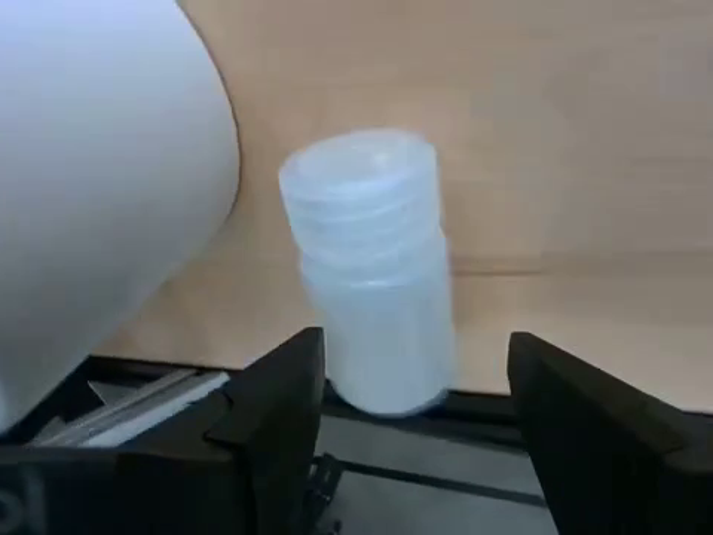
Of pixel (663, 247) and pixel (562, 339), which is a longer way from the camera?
pixel (562, 339)
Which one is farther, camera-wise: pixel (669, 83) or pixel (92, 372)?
pixel (92, 372)
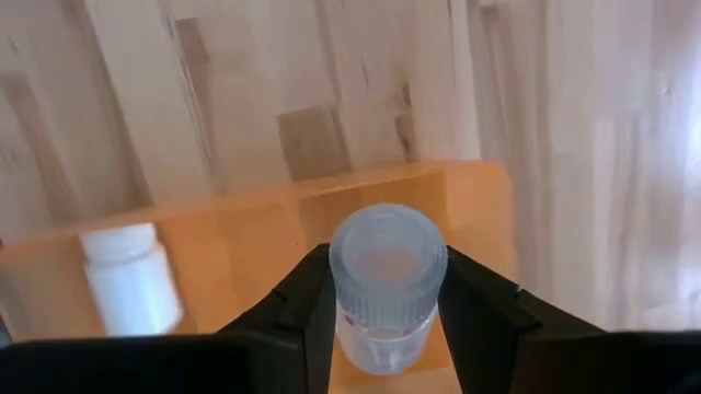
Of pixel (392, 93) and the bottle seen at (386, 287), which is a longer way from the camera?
pixel (392, 93)
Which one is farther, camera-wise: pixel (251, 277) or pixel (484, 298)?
pixel (251, 277)
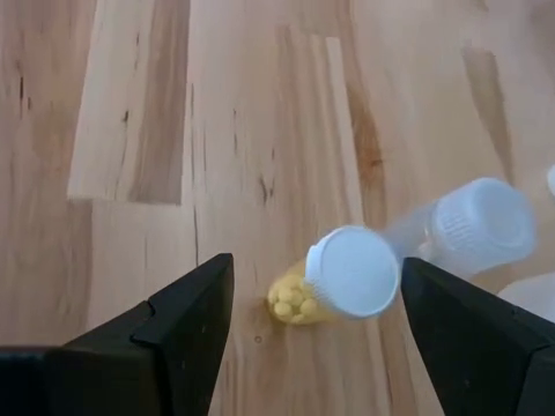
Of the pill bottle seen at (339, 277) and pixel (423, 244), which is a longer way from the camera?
pixel (423, 244)
